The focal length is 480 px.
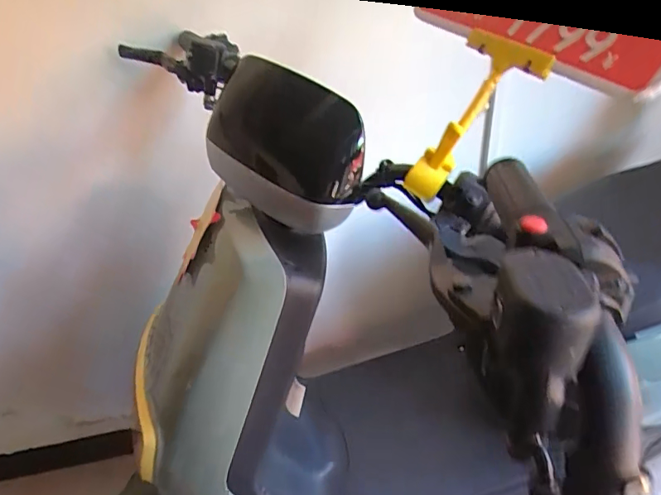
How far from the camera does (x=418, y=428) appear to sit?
0.974m

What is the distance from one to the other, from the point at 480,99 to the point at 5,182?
103.3 centimetres

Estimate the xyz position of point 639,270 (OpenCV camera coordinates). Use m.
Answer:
(0.492, 0.036, 0.768)

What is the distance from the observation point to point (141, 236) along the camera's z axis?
1.121 metres

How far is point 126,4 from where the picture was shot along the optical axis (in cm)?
68.9

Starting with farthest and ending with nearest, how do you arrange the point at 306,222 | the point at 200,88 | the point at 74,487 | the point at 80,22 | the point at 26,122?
the point at 74,487
the point at 26,122
the point at 80,22
the point at 200,88
the point at 306,222

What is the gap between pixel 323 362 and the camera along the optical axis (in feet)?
4.699

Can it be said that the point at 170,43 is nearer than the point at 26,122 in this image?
Yes

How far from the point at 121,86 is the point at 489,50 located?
25.46 inches

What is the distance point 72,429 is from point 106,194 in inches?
26.49

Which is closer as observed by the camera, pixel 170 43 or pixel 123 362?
pixel 170 43

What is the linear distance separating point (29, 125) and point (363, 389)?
897 mm

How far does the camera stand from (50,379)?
1.293 metres

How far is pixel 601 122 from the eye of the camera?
1072 millimetres

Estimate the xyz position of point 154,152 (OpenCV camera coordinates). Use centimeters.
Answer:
(-35.4, -19.1, 96.8)

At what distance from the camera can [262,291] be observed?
0.601m

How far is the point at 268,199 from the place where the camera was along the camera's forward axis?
588 mm

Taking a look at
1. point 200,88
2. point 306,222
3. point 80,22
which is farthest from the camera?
point 80,22

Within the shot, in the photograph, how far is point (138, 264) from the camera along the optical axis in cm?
116.2

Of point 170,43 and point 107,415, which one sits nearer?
point 170,43

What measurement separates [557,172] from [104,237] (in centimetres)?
115.2

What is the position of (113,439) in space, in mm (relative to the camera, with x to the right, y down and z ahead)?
(-589, 519, 1305)

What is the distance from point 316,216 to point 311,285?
0.275 feet
